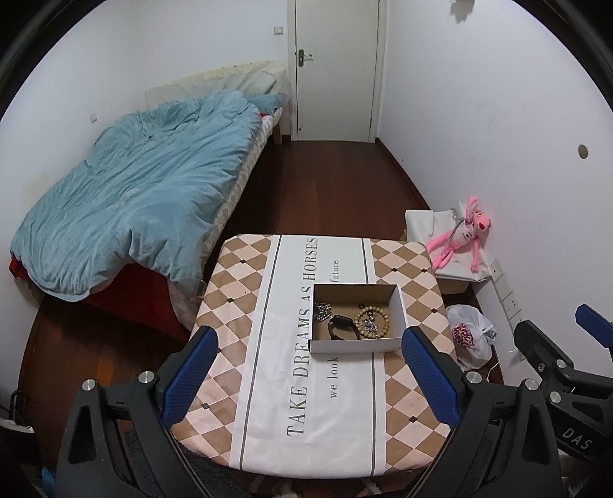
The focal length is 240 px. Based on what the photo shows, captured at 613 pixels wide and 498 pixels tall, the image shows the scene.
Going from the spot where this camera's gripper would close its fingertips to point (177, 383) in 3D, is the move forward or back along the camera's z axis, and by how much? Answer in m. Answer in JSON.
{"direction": "back", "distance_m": 0.063}

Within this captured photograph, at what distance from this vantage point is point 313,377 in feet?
1.30

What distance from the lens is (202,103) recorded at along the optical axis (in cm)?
150.4

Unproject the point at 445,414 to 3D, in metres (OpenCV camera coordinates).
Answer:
(0.050, 0.057, 0.061)

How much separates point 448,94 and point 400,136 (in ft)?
2.66

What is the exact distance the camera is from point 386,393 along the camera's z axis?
0.37 metres

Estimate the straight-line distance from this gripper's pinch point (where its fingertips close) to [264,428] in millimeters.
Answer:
335

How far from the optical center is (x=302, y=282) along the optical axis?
1.788ft

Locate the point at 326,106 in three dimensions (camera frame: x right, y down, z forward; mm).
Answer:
(187, -1593, 2058)

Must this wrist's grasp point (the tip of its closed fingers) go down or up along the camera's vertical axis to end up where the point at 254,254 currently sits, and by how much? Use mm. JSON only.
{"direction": "up", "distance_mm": 50}

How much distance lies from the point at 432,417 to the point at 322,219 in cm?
122.5

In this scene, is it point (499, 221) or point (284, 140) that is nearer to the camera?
point (499, 221)

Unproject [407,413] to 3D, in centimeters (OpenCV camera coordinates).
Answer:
(18.3, 28.3, 33.9)

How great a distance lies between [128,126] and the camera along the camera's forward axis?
1.28 m

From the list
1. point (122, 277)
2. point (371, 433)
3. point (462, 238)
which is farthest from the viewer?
point (462, 238)

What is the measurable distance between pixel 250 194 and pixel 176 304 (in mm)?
1189

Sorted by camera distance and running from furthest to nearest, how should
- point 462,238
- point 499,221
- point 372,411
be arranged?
point 462,238, point 499,221, point 372,411

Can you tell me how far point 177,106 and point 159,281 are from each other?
66.92 inches

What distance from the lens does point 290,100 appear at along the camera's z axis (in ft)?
6.55

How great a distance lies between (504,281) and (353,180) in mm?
1328

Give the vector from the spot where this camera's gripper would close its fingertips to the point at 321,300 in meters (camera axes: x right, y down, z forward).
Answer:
(0.027, 0.052, 0.367)

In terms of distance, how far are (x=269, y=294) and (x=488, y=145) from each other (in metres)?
1.08

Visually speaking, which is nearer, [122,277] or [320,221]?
[122,277]

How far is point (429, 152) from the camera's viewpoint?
1284mm

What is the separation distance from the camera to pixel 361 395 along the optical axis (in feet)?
1.22

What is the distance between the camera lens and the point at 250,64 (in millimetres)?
1602

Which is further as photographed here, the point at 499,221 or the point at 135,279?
the point at 499,221
